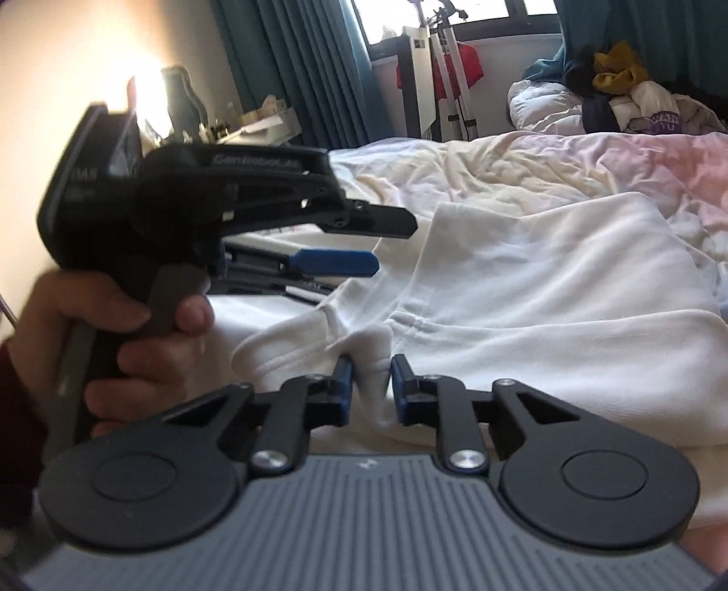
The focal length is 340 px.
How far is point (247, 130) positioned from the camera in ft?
4.703

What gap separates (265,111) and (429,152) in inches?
58.43

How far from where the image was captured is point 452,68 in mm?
1114

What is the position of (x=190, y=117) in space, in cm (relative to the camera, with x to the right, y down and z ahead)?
(-98.6, -91.0, 150.8)

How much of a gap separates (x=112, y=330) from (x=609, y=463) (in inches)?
6.68

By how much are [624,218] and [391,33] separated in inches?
69.49

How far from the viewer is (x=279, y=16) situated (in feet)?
4.617

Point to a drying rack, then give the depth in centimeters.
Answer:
[446, 82], 117.2 centimeters

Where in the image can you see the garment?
(546, 296)

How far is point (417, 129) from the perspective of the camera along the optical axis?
90.6 centimetres

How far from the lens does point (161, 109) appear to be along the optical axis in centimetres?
136.1

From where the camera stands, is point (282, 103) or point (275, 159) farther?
point (282, 103)

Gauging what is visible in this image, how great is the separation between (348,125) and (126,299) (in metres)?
1.800

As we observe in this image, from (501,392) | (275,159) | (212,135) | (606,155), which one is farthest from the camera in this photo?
(212,135)

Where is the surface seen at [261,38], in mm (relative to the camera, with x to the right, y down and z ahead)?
(-653, -1471, 1572)

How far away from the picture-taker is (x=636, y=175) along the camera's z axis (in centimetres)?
33.1

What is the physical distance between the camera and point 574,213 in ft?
0.829

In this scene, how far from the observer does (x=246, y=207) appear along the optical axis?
0.140 metres

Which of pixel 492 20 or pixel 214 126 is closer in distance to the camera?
pixel 492 20
